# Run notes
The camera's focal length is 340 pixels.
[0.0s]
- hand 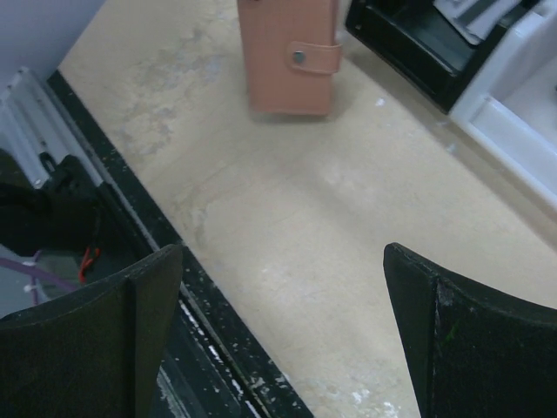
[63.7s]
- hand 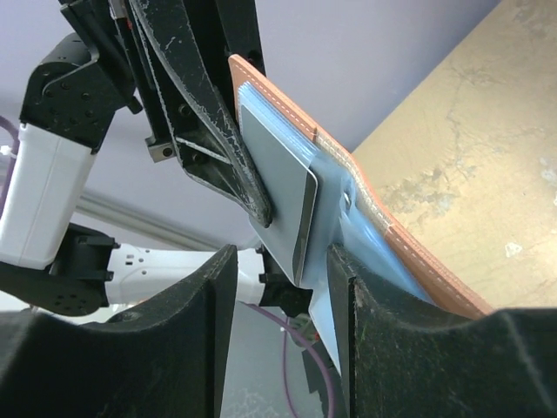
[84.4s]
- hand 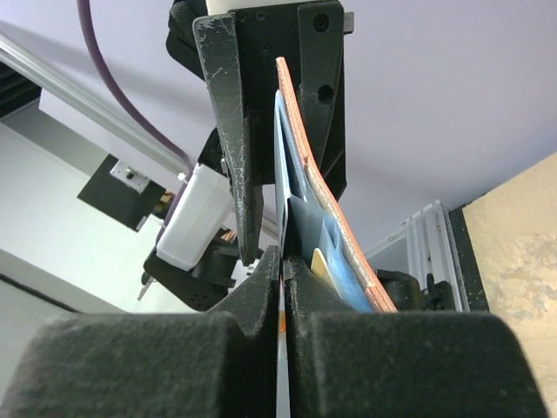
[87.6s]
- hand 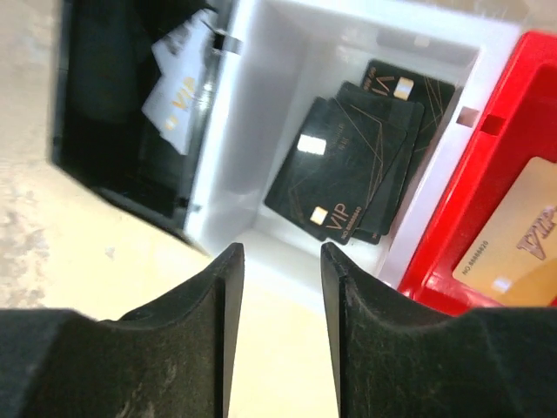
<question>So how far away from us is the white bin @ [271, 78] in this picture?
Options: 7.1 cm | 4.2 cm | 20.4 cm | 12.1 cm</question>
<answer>20.4 cm</answer>
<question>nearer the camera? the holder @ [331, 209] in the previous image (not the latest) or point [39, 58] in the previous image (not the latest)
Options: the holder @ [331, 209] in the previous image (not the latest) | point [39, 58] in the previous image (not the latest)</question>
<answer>the holder @ [331, 209] in the previous image (not the latest)</answer>
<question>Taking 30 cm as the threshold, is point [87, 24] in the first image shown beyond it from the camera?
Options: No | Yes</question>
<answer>Yes</answer>
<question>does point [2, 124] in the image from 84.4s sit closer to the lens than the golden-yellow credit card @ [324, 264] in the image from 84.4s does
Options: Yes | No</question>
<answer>No</answer>
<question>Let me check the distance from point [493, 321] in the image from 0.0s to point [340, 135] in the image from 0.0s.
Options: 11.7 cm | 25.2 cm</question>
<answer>25.2 cm</answer>
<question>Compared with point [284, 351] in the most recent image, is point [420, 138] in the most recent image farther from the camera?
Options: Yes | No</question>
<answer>No</answer>
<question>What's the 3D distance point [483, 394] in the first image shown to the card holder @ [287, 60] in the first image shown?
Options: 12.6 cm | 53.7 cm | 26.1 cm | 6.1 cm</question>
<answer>26.1 cm</answer>
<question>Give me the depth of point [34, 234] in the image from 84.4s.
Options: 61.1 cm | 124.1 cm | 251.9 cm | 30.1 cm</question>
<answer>251.9 cm</answer>
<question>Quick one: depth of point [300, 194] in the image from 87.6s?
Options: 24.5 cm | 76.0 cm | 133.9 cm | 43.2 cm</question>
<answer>24.5 cm</answer>
